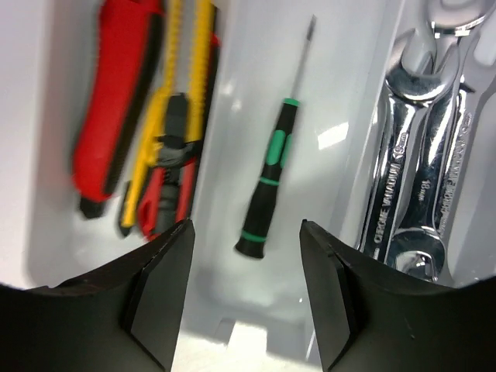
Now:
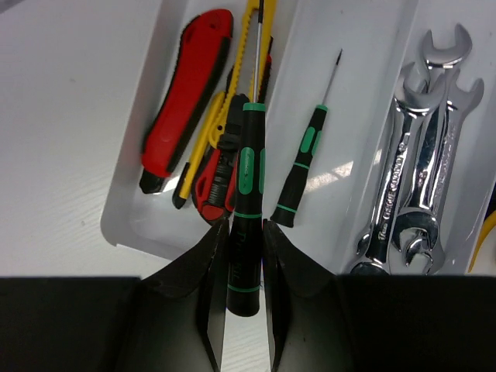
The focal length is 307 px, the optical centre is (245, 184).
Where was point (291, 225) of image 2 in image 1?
[261, 256]
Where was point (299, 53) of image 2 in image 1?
[258, 26]
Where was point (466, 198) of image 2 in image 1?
[483, 210]
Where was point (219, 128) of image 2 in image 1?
[157, 140]
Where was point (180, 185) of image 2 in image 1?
[124, 210]
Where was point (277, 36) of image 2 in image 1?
[224, 5]
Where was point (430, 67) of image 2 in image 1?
[437, 35]
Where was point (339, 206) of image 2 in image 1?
hidden
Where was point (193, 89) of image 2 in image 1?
[120, 89]
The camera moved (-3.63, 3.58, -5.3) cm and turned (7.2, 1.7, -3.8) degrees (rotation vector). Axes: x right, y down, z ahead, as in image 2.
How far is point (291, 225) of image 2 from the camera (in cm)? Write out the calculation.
In image 1: (261, 256)
Lens distortion: small
With the camera's turn undone = (261, 256) rotated by (-7.2, -1.7, 3.8) degrees = (246, 299)
Disparity in y = 299 - 225 = 74 px
Pixels from centre = 299 - 184 = 115 px
Depth = (focal length × move down - pixels from centre × move ahead) / disparity = (307 × 3.58 - 115 × (-5.3)) / 74 = (1099.06 - (-609.5)) / 74 = 1708.56 / 74 = 23.1 cm
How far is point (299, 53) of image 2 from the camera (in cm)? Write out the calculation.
In image 1: (258, 26)
Lens distortion: small
With the camera's turn undone = (258, 26) rotated by (-7.2, -1.7, 3.8) degrees = (257, 73)
Disparity in x = 257 - 299 = -42 px
Pixels from centre = 257 - 245 = 12 px
Depth = (focal length × move right - pixels from centre × move ahead) / disparity = (307 × (-3.63) - 12 × (-5.3)) / (-42) = (-1114.41 - (-63.6)) / (-42) = -1050.81 / (-42) = 25.0 cm
